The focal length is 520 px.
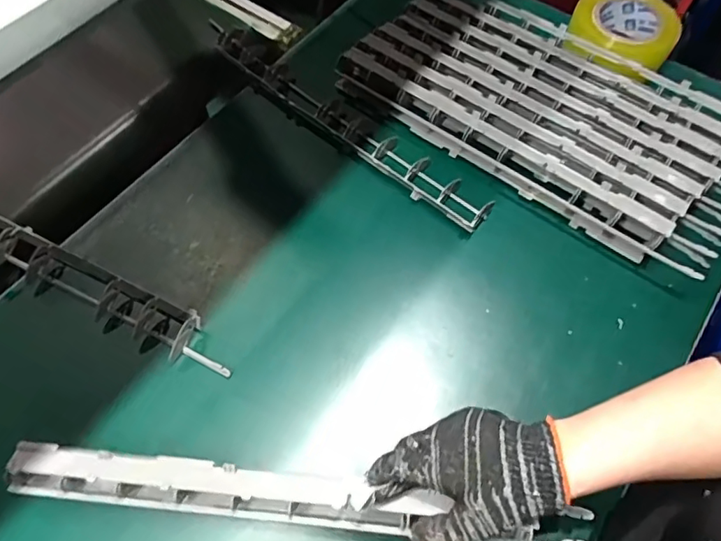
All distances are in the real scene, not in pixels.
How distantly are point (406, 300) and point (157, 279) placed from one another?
0.265m

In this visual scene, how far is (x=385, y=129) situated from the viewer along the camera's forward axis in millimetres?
657

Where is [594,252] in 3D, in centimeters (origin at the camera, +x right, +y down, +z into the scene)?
(25.6, -2.0, 58.3)

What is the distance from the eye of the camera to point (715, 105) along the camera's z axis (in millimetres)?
610

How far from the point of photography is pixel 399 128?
64.8cm

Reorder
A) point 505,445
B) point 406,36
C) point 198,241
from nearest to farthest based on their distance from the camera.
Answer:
point 505,445
point 198,241
point 406,36

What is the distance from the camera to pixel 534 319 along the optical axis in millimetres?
548

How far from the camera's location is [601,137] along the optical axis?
59.3cm

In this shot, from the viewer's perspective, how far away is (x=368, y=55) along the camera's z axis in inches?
25.27

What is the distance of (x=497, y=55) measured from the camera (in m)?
0.638

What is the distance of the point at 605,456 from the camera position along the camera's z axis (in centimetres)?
36.5

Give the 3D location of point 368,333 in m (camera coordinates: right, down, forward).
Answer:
(0.008, 0.064, 0.537)

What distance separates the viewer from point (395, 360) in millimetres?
533

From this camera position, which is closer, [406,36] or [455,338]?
[455,338]

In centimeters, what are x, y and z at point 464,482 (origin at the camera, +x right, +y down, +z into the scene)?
(7.1, 14.6, 36.8)

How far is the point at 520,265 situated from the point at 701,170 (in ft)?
0.723

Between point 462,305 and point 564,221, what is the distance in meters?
0.158

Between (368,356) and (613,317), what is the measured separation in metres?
0.254

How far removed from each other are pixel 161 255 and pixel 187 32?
0.339 m

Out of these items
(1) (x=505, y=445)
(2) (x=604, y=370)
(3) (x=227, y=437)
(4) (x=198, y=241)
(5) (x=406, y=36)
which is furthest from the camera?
(5) (x=406, y=36)

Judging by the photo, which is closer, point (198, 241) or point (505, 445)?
point (505, 445)

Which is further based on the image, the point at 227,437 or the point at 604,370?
the point at 604,370

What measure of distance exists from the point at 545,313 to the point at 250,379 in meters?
0.307
